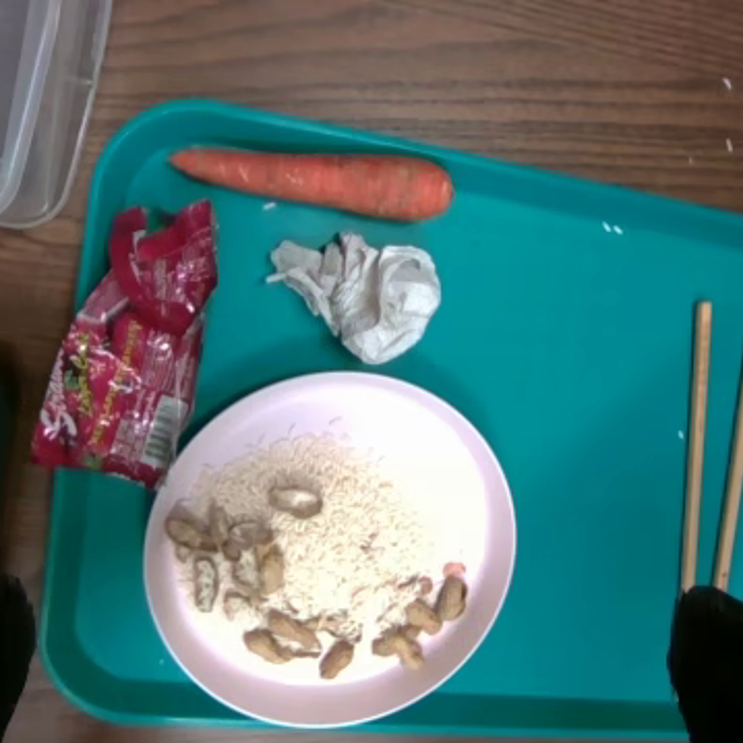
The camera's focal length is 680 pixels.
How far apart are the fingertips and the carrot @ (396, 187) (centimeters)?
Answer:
24.2 centimeters
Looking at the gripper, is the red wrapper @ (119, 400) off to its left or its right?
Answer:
left
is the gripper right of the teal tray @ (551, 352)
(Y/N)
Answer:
N
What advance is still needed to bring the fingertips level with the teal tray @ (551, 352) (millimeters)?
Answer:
259 millimeters
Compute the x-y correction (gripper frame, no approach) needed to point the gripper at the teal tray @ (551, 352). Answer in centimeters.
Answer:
right by 10.6 centimeters, down by 7.7 centimeters
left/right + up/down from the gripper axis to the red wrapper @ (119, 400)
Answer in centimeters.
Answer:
left by 10.5 centimeters, down by 7.1 centimeters
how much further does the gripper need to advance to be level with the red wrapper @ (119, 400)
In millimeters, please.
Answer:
194 millimeters
